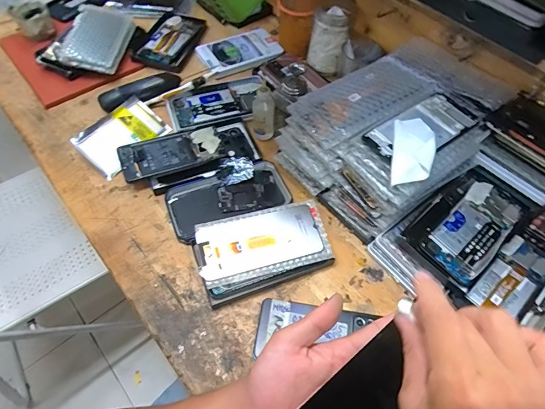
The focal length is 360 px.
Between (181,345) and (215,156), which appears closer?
(181,345)

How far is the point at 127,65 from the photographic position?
66.2 centimetres

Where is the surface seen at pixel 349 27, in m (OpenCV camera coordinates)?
(0.133, -0.306, 0.617)

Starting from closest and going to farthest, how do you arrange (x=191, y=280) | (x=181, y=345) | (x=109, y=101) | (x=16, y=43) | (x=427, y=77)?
(x=181, y=345) < (x=191, y=280) < (x=427, y=77) < (x=109, y=101) < (x=16, y=43)

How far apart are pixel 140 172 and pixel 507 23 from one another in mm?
501

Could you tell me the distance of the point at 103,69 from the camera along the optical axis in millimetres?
629

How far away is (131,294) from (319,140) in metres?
0.31

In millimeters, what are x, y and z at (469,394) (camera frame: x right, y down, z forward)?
(106, 103, 193)

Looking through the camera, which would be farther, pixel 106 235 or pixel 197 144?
pixel 197 144

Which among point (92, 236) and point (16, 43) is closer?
point (92, 236)

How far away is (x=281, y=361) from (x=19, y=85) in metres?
0.66

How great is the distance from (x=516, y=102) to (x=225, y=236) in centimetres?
42.3

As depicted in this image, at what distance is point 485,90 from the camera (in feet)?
1.63

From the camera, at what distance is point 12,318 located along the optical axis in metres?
0.67

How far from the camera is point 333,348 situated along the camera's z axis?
311mm

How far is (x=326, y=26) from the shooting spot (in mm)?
620

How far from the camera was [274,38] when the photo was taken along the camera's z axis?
73.5 cm

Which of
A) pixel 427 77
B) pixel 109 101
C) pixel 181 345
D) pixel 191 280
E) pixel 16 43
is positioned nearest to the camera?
pixel 181 345

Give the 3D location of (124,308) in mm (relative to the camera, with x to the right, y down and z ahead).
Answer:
(-457, 320, 1092)

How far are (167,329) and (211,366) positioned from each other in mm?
68

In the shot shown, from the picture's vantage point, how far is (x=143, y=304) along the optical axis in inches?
17.30

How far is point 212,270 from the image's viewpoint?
1.458 feet

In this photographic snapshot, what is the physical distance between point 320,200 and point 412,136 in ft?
0.52
